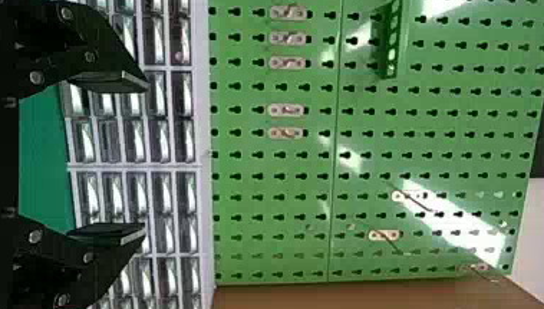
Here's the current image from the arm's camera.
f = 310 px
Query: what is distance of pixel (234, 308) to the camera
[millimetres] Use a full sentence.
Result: The distance from the camera to pixel (234, 308) is 733 mm.
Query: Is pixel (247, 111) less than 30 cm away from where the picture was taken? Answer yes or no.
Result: no
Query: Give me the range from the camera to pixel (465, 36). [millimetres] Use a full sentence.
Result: The range from the camera to pixel (465, 36) is 700 mm.
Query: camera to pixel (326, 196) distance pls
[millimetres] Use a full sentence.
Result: Relative to the camera, pixel (326, 196) sits at a depth of 763 mm.
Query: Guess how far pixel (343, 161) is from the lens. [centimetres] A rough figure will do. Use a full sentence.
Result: The range from the camera to pixel (343, 161) is 74 cm.
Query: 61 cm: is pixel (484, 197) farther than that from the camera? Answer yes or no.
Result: yes
